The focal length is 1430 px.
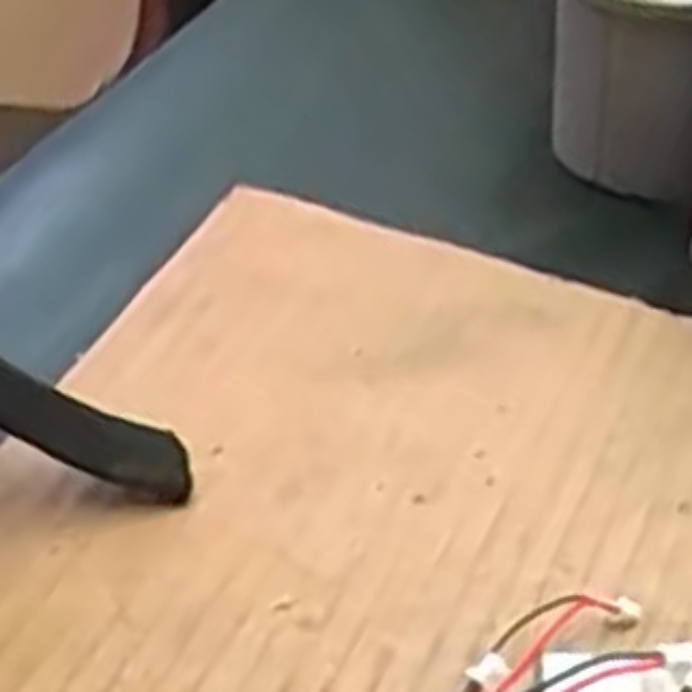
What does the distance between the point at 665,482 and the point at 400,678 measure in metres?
0.07

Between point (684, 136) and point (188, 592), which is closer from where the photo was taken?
point (188, 592)

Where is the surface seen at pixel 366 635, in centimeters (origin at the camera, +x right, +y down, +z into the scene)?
(0.3, 5.0, 24.3)

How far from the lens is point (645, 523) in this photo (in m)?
0.26

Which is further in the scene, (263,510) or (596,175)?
(596,175)

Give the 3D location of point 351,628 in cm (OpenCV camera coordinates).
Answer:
(0.1, 4.9, 24.4)

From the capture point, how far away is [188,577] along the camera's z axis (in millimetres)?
249

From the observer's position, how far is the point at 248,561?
25.2 cm

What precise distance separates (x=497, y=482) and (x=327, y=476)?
0.03 metres

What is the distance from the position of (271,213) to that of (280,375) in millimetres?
57

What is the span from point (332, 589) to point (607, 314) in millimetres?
97

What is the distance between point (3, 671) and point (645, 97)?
191mm

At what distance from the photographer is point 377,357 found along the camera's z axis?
0.30m

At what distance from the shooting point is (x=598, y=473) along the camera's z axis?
0.27 m

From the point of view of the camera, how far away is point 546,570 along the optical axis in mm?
256

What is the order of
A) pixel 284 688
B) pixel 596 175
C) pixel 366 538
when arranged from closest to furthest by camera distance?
1. pixel 284 688
2. pixel 366 538
3. pixel 596 175

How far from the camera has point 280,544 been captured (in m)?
0.26

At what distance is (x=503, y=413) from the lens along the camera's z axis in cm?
28.4

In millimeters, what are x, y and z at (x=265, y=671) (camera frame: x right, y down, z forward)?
(-13, 54, 236)

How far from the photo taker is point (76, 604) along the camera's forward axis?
244 mm

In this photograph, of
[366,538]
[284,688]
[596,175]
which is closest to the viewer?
[284,688]

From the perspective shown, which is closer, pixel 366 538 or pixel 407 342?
pixel 366 538

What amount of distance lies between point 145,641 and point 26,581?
2.5 cm
